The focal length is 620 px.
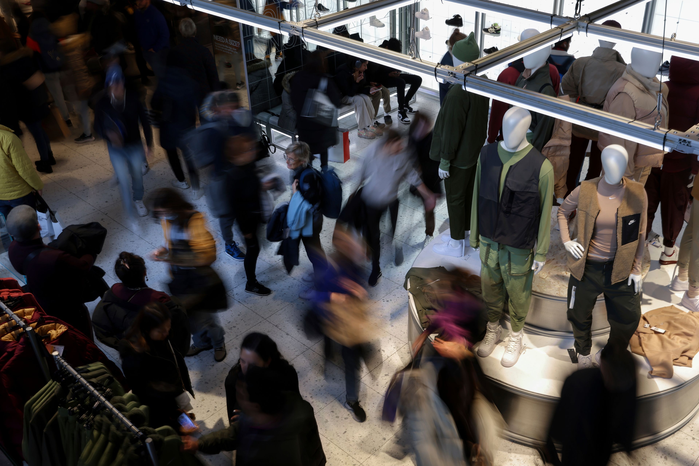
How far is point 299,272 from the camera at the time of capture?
586 cm

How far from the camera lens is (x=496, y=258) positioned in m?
4.02

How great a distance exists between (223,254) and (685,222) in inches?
178

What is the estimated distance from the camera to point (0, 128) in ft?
17.2

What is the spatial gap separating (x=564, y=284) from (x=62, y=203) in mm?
5449

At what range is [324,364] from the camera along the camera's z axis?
4812 mm

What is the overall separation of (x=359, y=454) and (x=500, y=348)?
123 centimetres

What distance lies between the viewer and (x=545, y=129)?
5004 mm

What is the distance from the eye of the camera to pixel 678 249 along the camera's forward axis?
17.0ft

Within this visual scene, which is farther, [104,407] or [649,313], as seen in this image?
[649,313]

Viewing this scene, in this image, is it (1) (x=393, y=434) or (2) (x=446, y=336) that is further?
(1) (x=393, y=434)

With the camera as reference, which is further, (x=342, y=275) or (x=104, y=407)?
(x=342, y=275)

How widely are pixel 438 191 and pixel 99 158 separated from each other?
4.51 meters

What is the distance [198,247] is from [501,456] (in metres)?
2.47

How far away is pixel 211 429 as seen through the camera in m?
4.32

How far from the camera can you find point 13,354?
3496 mm

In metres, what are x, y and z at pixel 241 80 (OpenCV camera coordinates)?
(-1.58, -2.24, 9.07)

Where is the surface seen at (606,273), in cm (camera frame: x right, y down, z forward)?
(160, 25, 383)

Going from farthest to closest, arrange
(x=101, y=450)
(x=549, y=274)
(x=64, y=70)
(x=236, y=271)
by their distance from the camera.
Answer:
(x=64, y=70)
(x=236, y=271)
(x=549, y=274)
(x=101, y=450)

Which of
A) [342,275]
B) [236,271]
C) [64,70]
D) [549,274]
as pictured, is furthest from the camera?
[64,70]

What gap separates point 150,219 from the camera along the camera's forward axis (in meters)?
6.63

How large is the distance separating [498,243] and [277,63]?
4.95 meters

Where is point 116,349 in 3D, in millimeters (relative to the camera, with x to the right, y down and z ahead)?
(-1366, 684, 3627)
